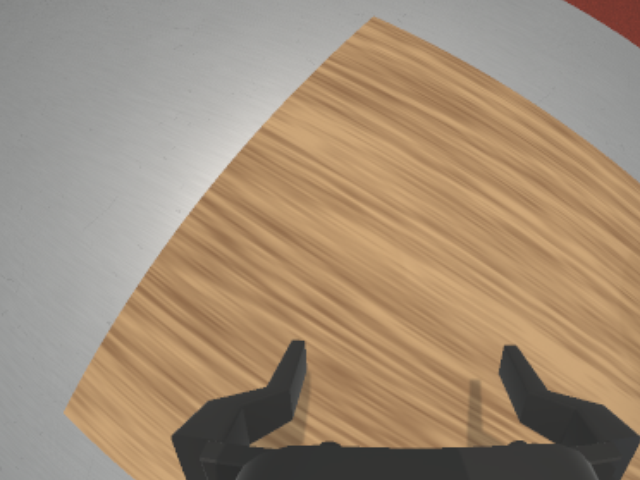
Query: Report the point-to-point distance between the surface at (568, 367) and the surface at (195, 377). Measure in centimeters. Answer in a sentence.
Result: Measured in 3D, the distance from the surface at (568, 367) to the surface at (195, 377) is 15.7 cm.
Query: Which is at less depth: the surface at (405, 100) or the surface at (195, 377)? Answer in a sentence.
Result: For the surface at (405, 100) versus the surface at (195, 377), closer to the camera is the surface at (195, 377).
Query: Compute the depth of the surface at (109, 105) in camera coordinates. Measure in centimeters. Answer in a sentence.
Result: Measured from the camera, the surface at (109, 105) is 19.3 cm away.
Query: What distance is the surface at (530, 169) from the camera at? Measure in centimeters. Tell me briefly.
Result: The surface at (530, 169) sits 17.3 cm from the camera.
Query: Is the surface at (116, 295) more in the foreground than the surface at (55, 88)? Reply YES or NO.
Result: YES
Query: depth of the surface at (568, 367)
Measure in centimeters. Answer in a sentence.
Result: The surface at (568, 367) lies at roughly 14.3 cm from the camera.
